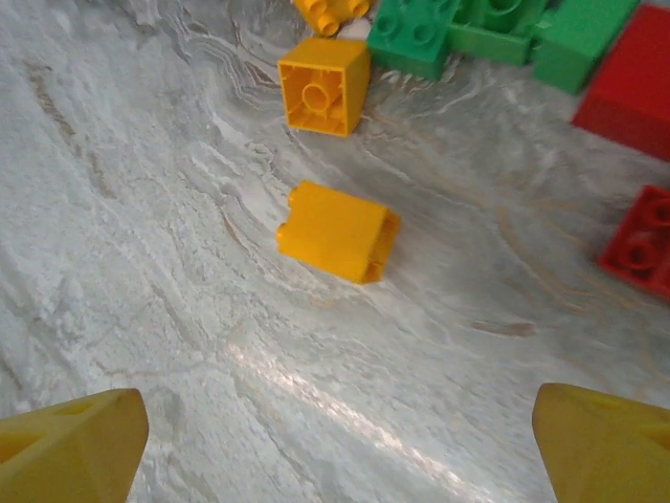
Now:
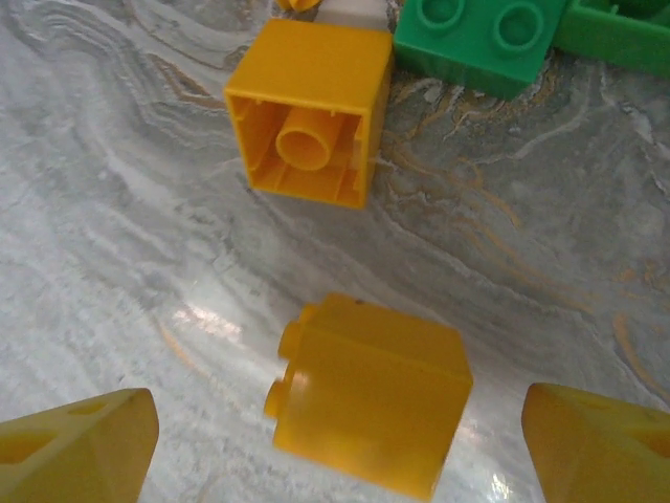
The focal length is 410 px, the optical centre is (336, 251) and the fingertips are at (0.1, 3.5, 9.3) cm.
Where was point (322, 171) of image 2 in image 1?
[328, 117]
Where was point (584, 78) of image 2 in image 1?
[478, 69]
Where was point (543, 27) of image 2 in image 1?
[435, 32]
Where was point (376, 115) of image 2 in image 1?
[356, 82]
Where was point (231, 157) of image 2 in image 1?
[280, 115]
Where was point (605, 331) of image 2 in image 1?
[492, 218]
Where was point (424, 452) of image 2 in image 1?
[355, 248]
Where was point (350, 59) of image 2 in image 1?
[342, 51]
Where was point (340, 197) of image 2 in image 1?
[335, 130]
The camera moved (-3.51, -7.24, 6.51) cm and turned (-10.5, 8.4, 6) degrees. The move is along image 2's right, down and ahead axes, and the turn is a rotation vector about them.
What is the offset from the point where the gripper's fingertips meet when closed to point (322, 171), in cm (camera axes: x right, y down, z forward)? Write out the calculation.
Match in image 1: (328, 117)
Lens distortion: small
Corrected for the turn = (328, 117) rotated by (10.5, -8.4, -6) degrees = (244, 29)
Disparity in y = 29 - 171 = -142 px
Pixels from centre = 29 - 251 = -222 px
Depth = (focal length × move down - pixels from centre × move ahead) / disparity = (410 × (-7.24) - (-222) × 6.51) / (-142) = (-2968.4 - (-1445.22)) / (-142) = -1523.18 / (-142) = 10.7 cm
Right of the camera = (x - centre x) × depth / focal length = (322 - 336) × 10.7 / 410 = -0.4 cm
Down from the camera = (y - centre y) × depth / focal length = (171 - 251) × 10.7 / 410 = -2.1 cm
Offset = (right, down, depth) - fingertips = (-0.4, -2.1, 10.7) - (0.1, 3.5, 9.3) = (-0.5, -5.6, 1.4) cm
Between the fingers? no
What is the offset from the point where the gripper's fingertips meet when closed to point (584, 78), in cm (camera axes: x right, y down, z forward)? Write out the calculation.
Match in image 1: (478, 69)
Lens distortion: small
Corrected for the turn = (478, 69) rotated by (10.5, -8.4, -6) degrees = (400, -33)
Disparity in x = 400 - 584 = -184 px
Pixels from centre = 400 - 336 = 64 px
Depth = (focal length × move right - pixels from centre × move ahead) / disparity = (410 × (-3.51) - 64 × 6.51) / (-184) = (-1439.1 - 416.64) / (-184) = -1855.74 / (-184) = 10.1 cm
Right of the camera = (x - centre x) × depth / focal length = (584 - 336) × 10.1 / 410 = 6.1 cm
Down from the camera = (y - centre y) × depth / focal length = (78 - 251) × 10.1 / 410 = -4.3 cm
Offset = (right, down, depth) - fingertips = (6.1, -4.3, 10.1) - (0.1, 3.5, 9.3) = (6.0, -7.8, 0.8) cm
Between the fingers? no
